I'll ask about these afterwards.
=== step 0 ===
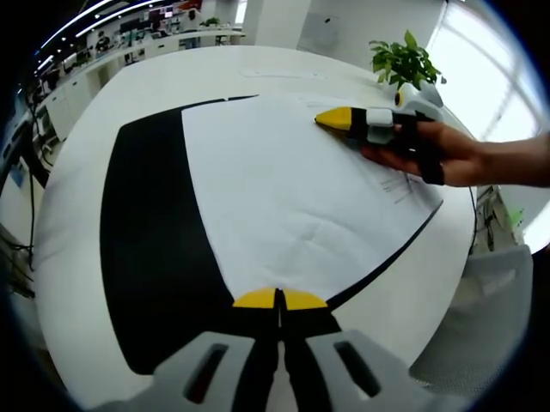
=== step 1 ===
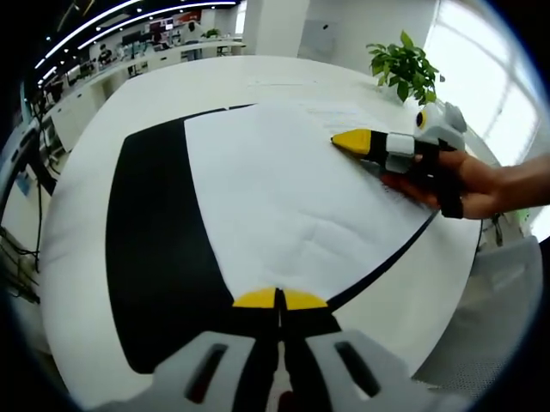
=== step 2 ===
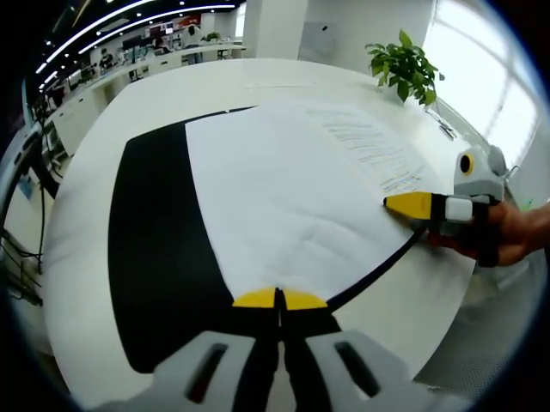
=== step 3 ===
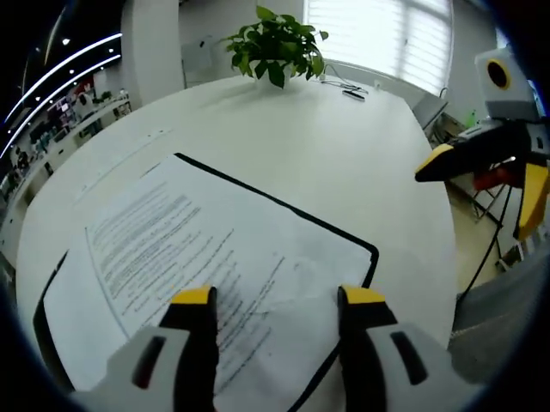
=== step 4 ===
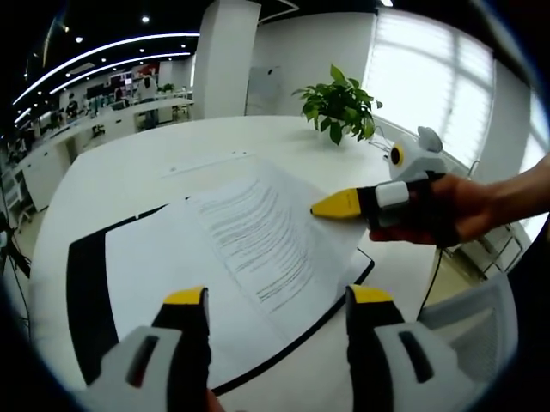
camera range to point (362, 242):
31 cm
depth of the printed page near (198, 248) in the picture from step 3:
14 cm
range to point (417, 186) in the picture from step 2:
20 cm
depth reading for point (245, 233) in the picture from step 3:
15 cm
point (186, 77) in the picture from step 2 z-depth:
45 cm
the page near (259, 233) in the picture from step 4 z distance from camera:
28 cm
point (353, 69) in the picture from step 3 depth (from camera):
148 cm
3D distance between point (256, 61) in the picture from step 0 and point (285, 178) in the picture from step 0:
52 cm
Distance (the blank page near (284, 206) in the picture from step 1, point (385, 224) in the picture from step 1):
11 cm
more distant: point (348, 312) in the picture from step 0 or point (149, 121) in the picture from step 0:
point (149, 121) in the picture from step 0
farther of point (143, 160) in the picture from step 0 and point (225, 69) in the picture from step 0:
point (225, 69) in the picture from step 0
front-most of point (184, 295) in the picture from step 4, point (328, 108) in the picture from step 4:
point (184, 295) in the picture from step 4
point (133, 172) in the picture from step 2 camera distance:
17 cm
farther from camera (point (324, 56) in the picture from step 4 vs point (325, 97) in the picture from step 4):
point (324, 56) in the picture from step 4
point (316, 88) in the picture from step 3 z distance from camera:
69 cm
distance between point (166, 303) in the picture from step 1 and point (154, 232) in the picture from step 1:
6 cm
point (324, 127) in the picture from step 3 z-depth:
34 cm
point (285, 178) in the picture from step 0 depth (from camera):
17 cm
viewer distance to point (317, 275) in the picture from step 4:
23 cm
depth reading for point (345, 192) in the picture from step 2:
18 cm
